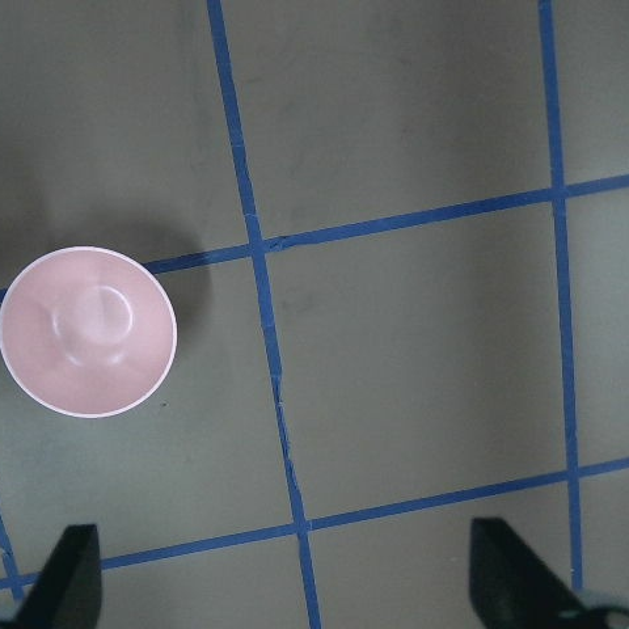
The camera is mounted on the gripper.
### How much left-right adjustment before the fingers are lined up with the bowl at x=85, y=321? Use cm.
12.8cm left.

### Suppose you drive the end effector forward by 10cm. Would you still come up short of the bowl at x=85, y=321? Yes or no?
Yes.

